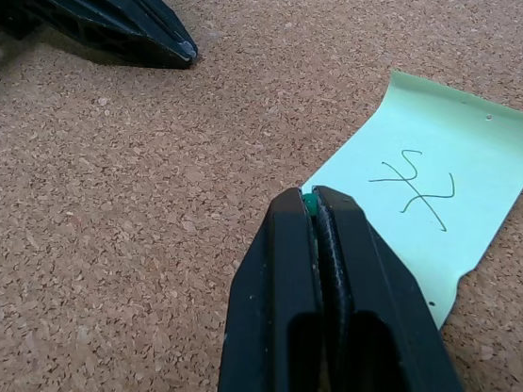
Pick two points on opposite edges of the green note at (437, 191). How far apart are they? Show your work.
Real size ~ 5.1 cm
Edge pixels: (350, 139), (498, 228)
Size in the image = sqrt((498 - 350)**2 + (228 - 139)**2) = 173 px
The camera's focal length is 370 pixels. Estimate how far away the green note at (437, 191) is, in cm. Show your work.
Distance from the camera = focal length * real size / size in the image = 370 * 5.1 / 173 = 10.9 cm
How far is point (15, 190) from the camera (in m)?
0.119
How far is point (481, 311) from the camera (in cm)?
9.1
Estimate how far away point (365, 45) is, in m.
0.154
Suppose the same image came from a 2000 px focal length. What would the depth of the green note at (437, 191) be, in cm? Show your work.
Distance from the camera = focal length * real size / size in the image = 2000 * 5.1 / 173 = 59.0 cm
